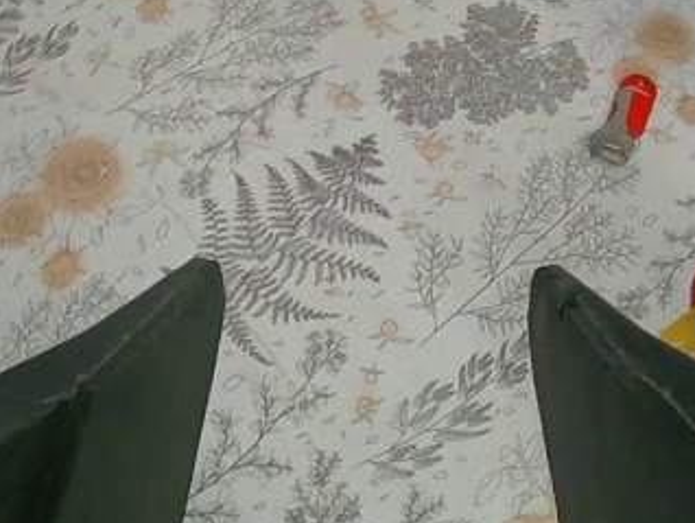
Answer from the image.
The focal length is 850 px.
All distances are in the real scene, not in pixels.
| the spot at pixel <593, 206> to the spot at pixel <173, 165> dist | 23.7 cm |
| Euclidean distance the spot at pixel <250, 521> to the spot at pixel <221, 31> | 28.0 cm |
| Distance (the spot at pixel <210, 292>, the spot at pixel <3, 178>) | 36.5 cm |
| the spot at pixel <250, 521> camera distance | 40.9 cm |
